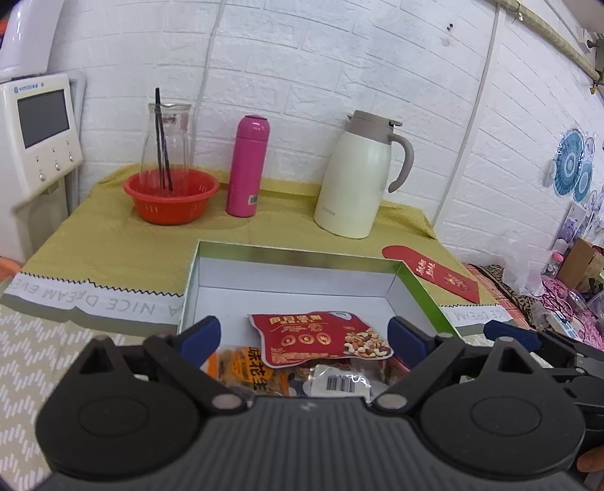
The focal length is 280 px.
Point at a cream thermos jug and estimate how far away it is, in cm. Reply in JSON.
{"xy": [355, 179], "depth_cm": 54.3}
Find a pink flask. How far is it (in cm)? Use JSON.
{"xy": [255, 128], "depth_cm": 47.8}
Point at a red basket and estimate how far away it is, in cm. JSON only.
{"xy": [160, 210], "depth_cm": 42.4}
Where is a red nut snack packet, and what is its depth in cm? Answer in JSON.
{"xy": [296, 338], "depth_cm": 25.9}
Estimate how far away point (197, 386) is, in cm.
6.3
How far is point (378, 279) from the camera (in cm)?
40.1
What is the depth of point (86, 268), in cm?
30.0
